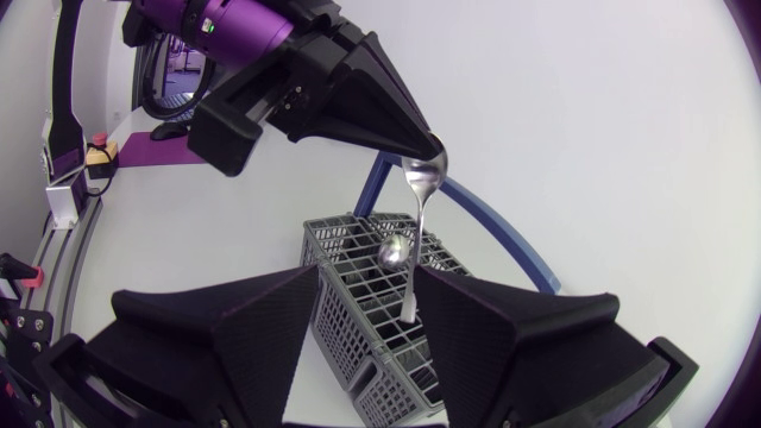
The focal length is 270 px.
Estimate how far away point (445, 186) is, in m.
0.21
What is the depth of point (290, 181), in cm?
60.2
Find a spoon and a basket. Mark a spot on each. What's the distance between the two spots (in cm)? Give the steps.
Spoon: pixel (395, 247), depth ≈ 24.5 cm
Basket: pixel (373, 346), depth ≈ 17.3 cm
Gap across the image ≈ 6.4 cm
Depth gap = 24.5 - 17.3 = 7.2 cm
Straight-line distance = √(gap across the image² + depth gap²) = √(6.4² + 7.2²) = 9.6 cm
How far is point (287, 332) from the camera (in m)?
0.09
